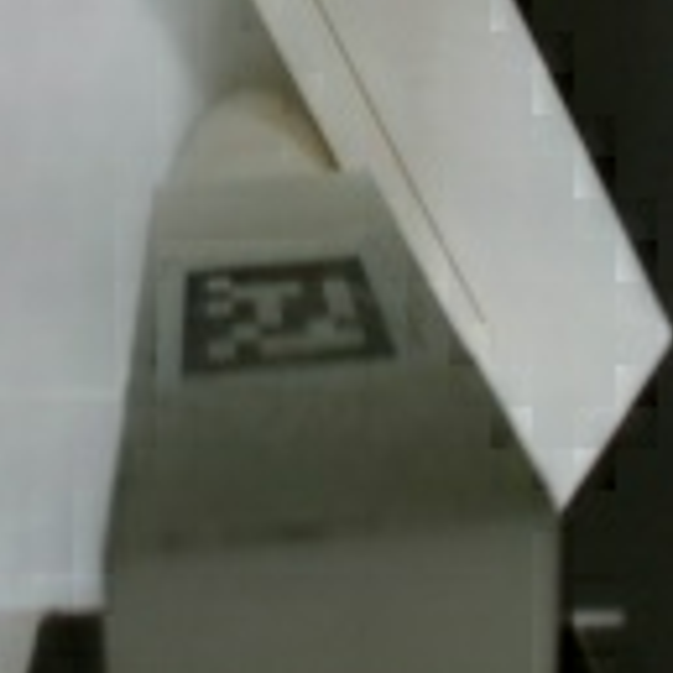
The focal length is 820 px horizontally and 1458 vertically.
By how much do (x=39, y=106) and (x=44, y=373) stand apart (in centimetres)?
2.8

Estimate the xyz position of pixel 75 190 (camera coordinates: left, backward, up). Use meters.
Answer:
(0.046, -0.141, 0.014)

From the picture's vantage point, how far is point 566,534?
0.170 m

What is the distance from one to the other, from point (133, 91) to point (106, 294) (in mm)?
22

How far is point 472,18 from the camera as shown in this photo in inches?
4.72

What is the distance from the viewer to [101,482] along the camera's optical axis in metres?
0.152

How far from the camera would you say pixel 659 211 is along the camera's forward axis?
0.160 metres

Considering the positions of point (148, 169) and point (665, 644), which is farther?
point (665, 644)

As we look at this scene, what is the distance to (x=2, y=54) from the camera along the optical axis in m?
0.135

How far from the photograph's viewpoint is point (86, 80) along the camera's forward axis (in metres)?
0.138

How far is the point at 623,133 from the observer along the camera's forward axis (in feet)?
0.511

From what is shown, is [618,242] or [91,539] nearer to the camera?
[618,242]

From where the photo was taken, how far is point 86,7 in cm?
13.5

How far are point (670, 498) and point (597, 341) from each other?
5.0 centimetres

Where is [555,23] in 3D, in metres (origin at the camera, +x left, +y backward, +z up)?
(-0.039, -0.150, 0.031)

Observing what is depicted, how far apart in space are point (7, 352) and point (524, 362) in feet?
0.293

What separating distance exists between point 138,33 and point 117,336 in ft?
0.104

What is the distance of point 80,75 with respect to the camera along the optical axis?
0.450ft

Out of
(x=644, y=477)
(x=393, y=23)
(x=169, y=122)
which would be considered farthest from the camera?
(x=644, y=477)

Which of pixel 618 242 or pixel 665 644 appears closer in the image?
pixel 618 242

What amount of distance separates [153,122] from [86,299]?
22 millimetres

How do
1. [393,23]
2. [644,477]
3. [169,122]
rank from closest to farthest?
1. [393,23]
2. [169,122]
3. [644,477]

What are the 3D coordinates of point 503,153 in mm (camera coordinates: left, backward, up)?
(-25, -124, 15)
